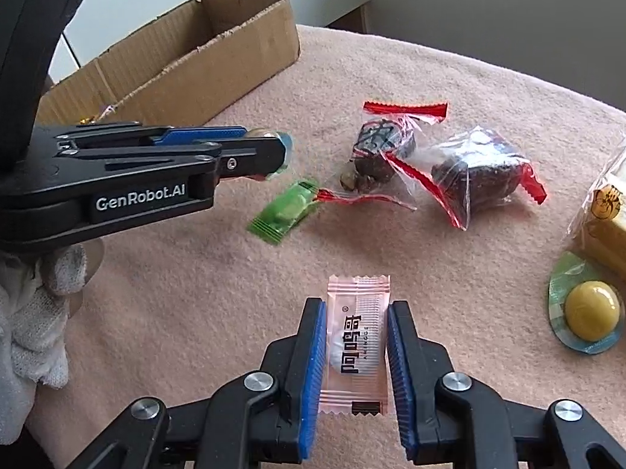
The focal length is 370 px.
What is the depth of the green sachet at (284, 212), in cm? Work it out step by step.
Real span ≈ 4.5 cm
Opposite edges: (259, 237), (315, 183)
Span in pixels = √((315 − 259)² + (237 − 183)²) = 78 px
Depth = focal length × real span / span in pixels = 370 × 4.5 / 78 = 21.3 cm
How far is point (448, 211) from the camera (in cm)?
16.0
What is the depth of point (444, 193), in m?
0.164
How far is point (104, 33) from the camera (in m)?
0.338
